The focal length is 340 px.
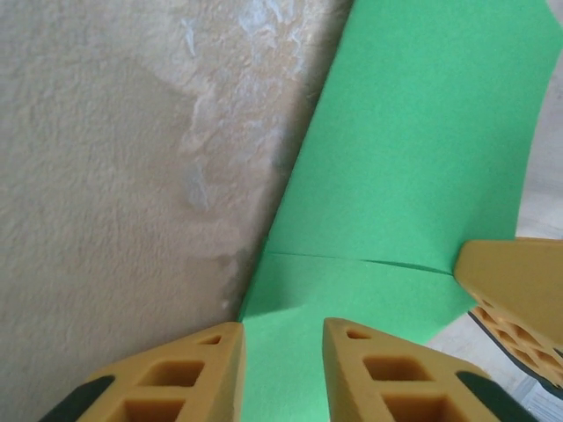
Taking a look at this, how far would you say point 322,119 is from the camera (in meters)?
0.09

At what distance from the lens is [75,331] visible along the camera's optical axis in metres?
0.07

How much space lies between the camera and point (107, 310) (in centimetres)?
7.2

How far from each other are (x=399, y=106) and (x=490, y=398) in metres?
0.08

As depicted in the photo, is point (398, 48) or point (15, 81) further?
point (398, 48)

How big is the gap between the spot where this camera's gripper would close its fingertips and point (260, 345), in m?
0.01

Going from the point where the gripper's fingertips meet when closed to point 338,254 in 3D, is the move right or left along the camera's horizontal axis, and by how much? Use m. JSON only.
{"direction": "right", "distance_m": 0.018}

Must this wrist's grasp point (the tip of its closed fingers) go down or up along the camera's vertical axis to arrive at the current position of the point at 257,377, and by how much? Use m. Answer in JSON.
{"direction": "down", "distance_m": 0.018}

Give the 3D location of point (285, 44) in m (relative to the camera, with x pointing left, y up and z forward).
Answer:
(-0.002, 0.038, 0.078)

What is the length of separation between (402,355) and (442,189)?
0.07 m

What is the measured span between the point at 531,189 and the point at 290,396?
21.8 centimetres

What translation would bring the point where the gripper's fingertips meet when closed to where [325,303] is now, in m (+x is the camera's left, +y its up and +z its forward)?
(-0.014, 0.004, 0.016)

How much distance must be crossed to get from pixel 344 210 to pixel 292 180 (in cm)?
2.1

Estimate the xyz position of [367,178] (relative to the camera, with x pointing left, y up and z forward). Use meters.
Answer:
(-0.027, 0.009, 0.104)

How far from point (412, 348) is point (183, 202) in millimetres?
58

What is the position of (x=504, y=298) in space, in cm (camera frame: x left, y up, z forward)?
(-7.4, -2.9, 11.1)

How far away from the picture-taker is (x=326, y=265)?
0.344ft

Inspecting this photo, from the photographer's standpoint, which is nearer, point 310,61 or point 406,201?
point 310,61

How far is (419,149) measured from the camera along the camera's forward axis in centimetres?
11.3

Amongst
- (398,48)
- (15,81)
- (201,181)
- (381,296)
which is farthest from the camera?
(381,296)

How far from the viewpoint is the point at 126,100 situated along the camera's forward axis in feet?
0.20

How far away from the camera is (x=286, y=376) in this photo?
0.365ft

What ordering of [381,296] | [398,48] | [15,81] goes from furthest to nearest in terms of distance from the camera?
[381,296]
[398,48]
[15,81]

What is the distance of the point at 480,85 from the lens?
0.12 metres

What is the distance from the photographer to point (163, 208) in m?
0.07

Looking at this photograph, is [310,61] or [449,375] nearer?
[449,375]
